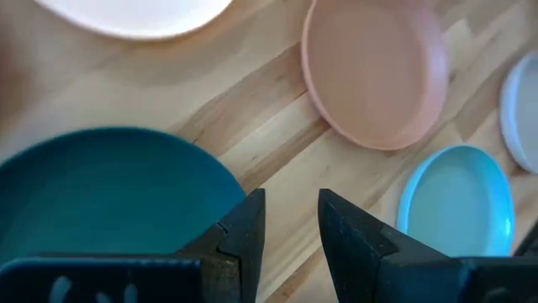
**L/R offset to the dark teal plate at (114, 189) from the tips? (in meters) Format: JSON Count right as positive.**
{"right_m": -0.126}

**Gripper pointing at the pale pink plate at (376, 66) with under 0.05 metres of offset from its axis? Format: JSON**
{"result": false}

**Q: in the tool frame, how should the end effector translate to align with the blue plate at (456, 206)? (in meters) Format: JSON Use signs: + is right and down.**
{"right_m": 0.226, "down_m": 0.125}

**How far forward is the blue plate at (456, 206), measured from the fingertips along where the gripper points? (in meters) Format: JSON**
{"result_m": 0.204}

